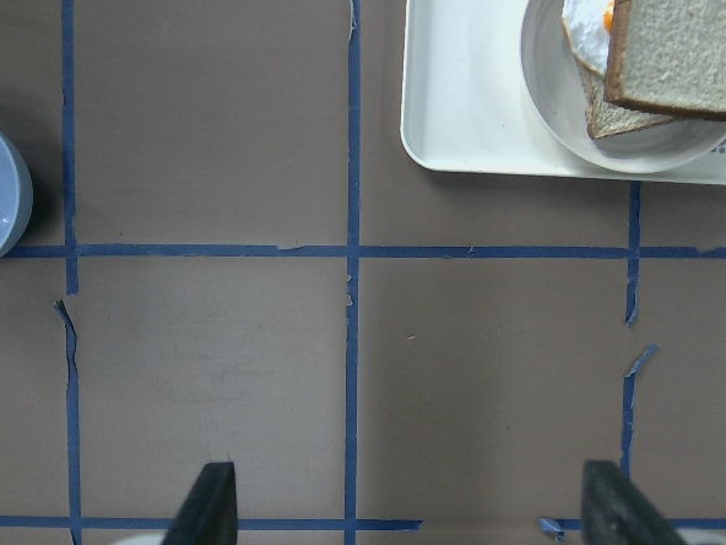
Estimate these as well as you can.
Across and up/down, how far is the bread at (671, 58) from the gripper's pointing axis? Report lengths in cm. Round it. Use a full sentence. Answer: The alignment correction needed for the bread at (671, 58) in the gripper's own frame is 23cm right and 19cm up.
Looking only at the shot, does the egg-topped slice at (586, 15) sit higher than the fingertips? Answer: Yes.
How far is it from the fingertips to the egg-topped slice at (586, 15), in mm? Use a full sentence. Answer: The gap from the gripper tips to the egg-topped slice at (586, 15) is around 424mm.
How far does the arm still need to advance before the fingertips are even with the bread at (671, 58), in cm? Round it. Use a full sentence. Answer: Along where the gripper points, the separation between its tips and the bread at (671, 58) is 29cm.
